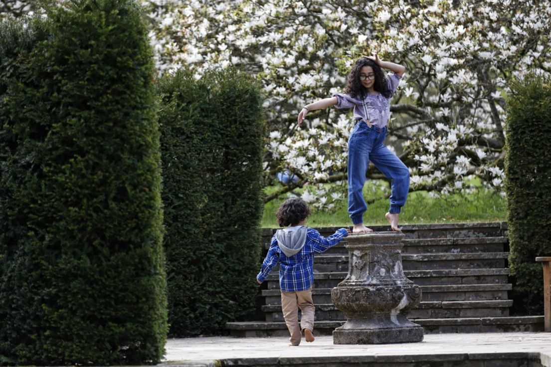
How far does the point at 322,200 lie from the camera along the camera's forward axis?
25.8 m

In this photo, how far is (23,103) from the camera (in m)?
11.6

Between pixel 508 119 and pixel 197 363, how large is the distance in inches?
365

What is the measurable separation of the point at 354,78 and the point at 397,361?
14.2ft

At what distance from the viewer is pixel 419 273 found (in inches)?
800

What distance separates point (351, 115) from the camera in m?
28.7

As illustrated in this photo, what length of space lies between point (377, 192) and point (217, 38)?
406 centimetres

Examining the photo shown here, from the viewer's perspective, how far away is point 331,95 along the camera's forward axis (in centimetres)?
2666

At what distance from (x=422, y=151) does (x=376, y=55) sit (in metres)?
9.45

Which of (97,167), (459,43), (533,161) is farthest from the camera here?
(459,43)

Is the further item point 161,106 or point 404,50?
point 404,50

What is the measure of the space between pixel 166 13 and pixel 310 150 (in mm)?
7430

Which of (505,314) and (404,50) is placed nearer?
(505,314)

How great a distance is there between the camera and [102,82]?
11320 millimetres

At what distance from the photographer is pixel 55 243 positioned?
11320mm

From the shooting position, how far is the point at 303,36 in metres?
27.1

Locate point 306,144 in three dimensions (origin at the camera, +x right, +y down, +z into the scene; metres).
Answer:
(0.48, -0.61, 25.36)

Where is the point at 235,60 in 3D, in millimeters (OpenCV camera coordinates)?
(-684, -2107, 28109)

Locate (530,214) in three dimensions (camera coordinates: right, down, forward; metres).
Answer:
(3.01, 0.37, 19.36)

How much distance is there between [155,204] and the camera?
11430 mm

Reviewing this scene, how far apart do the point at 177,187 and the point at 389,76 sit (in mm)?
4114

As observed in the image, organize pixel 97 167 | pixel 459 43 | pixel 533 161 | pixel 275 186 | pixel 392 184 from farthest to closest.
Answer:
pixel 275 186
pixel 459 43
pixel 533 161
pixel 392 184
pixel 97 167
